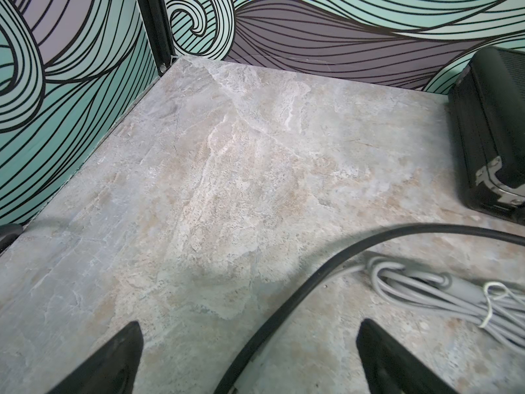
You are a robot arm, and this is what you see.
[request] Determine the lateral and vertical displacement of the end effector required to align it with the black case at (509, 93) in the tool frame. (Unit: centimetres) Roughly is fine. Positive means right and up.
[reply] (+24, +8)
[request] How far should I advance the hand so its fingertips are level with the black case at (509, 93) (centimetres)? Roughly is fine.
[reply] 16
